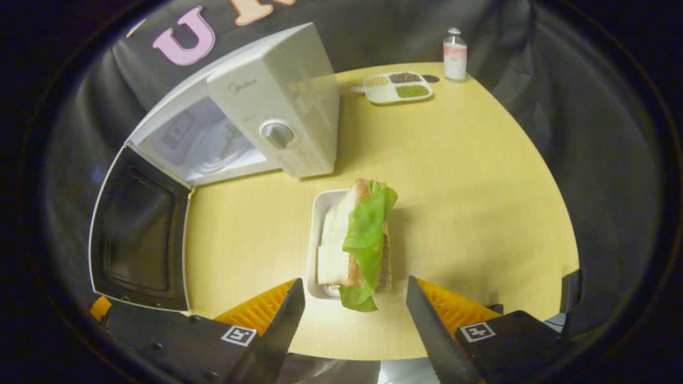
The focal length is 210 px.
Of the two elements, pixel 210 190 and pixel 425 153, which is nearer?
pixel 425 153

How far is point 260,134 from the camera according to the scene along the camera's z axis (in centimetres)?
23.6

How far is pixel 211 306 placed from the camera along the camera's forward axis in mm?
275

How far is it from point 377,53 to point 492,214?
56.7cm

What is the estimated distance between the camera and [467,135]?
11.86 inches

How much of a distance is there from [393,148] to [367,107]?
0.150 m

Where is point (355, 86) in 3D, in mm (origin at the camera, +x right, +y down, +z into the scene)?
(34, -317, 469)

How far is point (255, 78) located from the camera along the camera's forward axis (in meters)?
0.162

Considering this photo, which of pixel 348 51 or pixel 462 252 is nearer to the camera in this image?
pixel 462 252

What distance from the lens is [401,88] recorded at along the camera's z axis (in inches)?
15.78

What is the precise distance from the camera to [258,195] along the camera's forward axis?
14.62 inches

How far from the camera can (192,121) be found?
45.5 cm

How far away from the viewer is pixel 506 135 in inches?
10.87

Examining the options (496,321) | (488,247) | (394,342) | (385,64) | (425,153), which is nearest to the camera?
(496,321)

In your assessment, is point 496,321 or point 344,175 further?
point 344,175

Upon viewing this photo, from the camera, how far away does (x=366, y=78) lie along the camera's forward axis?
0.481m

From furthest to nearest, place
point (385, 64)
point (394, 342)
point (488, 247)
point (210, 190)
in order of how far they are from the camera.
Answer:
1. point (385, 64)
2. point (210, 190)
3. point (488, 247)
4. point (394, 342)

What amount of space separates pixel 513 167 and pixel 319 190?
33.5 centimetres

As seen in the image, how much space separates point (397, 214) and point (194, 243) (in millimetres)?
446

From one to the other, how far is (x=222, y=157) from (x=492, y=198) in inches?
20.53

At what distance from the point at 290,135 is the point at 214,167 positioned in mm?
274

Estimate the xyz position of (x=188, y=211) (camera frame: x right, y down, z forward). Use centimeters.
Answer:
(-40.0, 5.3, 41.8)

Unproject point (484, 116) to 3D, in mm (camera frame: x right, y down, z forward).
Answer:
(288, -179, 312)
